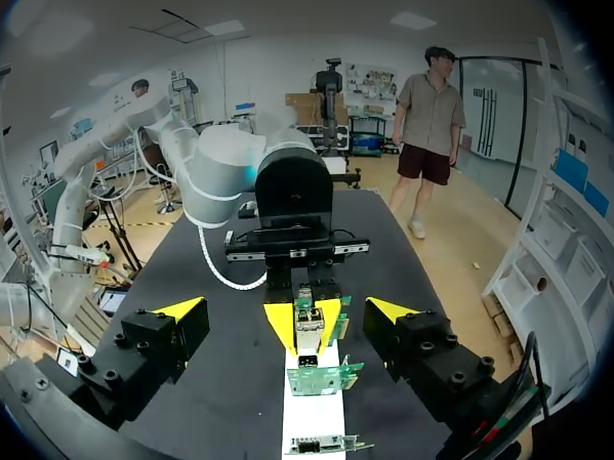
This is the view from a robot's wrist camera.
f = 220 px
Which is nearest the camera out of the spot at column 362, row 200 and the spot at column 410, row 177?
spot at column 362, row 200
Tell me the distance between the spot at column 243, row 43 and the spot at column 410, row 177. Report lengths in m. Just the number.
3.53
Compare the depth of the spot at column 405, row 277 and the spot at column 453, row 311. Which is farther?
spot at column 453, row 311
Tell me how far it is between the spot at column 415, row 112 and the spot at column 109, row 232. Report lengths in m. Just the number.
3.42
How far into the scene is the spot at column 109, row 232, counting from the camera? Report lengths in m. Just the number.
1.87
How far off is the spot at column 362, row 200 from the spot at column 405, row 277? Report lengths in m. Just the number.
0.34
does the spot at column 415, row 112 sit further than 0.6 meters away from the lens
Yes.
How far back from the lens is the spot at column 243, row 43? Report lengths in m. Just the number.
2.56
